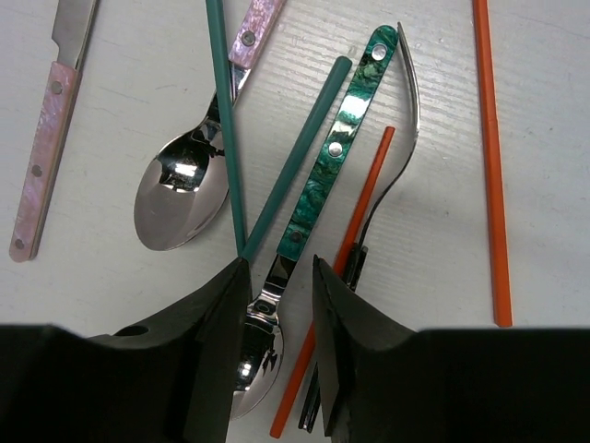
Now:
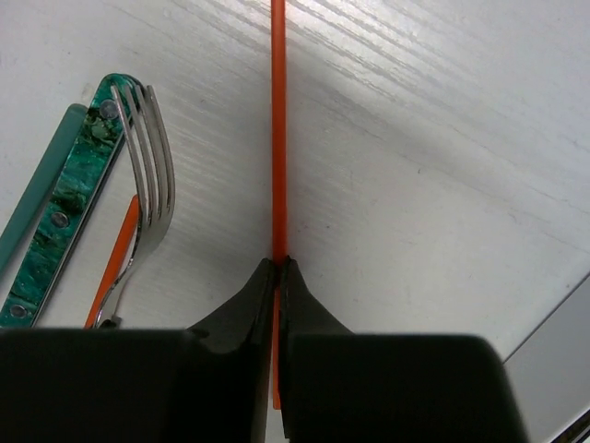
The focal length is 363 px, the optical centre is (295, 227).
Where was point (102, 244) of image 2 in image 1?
[357, 174]
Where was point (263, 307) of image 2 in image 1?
on the gripper
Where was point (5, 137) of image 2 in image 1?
[292, 97]
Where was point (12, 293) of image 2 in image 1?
[292, 221]
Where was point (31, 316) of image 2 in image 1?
[304, 241]
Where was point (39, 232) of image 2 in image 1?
[318, 162]
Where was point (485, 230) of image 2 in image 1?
out of view
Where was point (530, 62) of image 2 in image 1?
out of view
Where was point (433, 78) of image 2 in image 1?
out of view
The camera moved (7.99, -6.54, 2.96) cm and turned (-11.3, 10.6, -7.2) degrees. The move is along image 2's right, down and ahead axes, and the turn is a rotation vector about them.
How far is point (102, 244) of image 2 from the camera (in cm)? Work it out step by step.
Same point in image 1: (357, 174)
Lens distortion: small
With the camera's turn undone = (357, 174) rotated by (11.3, -10.6, 7.2) degrees = (301, 104)
Disparity in x = 301 - 102 = 199 px
Pixels from centre = 301 - 295 = 6 px
Depth = (focal length * move right - pixels from centre * move ahead) / disparity = (363 * 7.99 - 6 * 2.96) / 199 = (2900.37 - 17.76) / 199 = 2882.61 / 199 = 14.5 cm
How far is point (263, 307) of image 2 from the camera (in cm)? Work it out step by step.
Same point in image 1: it moves with the camera, so can't triangulate
Estimated depth ≈ 9.4 cm
